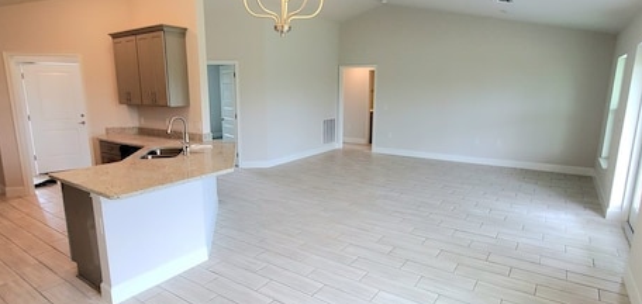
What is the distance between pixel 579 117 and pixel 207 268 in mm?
6525

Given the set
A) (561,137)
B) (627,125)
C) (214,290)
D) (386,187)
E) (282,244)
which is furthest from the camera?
(561,137)

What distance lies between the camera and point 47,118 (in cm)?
567

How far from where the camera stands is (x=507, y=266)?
3.37m

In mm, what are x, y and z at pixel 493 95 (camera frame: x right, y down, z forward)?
(3146, -1049, 7227)

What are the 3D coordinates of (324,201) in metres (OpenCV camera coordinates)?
(0.03, 0.67, 5.02)

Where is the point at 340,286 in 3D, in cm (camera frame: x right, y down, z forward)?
(14, 106, 297)

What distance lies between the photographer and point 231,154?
3.64 m

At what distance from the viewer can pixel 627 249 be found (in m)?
3.77

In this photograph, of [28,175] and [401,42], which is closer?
[28,175]

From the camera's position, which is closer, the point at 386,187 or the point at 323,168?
the point at 386,187

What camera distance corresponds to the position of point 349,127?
9852mm

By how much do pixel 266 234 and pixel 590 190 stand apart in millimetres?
4885

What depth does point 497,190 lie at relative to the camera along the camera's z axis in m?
5.70

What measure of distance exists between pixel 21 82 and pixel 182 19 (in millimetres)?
2594

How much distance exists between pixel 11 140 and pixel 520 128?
26.9 ft

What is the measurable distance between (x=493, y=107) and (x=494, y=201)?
2.74 meters

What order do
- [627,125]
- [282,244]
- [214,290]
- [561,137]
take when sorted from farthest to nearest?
[561,137] → [627,125] → [282,244] → [214,290]

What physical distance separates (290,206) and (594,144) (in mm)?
5291

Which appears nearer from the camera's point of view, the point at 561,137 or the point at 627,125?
the point at 627,125

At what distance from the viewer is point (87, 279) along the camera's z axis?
112 inches

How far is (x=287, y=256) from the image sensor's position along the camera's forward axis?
3.41 metres

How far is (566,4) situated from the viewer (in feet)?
15.0
